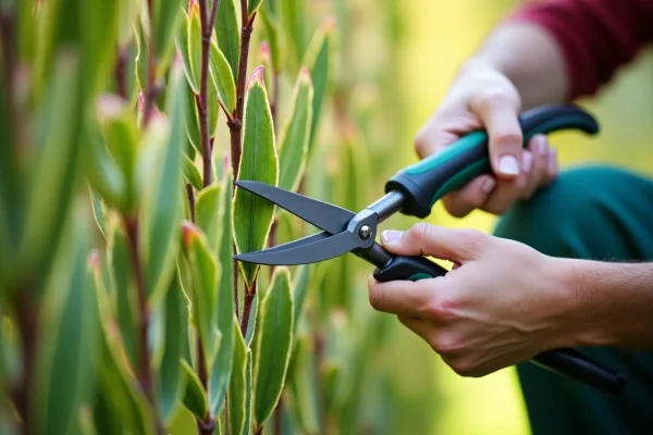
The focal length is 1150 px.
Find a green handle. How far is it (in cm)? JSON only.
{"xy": [475, 157], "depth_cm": 61.7}
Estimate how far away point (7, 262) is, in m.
0.400
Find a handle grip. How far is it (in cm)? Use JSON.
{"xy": [545, 359], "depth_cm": 59.4}
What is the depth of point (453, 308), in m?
0.547
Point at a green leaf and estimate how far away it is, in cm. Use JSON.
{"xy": [164, 196], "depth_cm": 44.2}
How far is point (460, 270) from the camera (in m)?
0.551
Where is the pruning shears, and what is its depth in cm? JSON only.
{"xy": [418, 202], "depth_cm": 57.6}
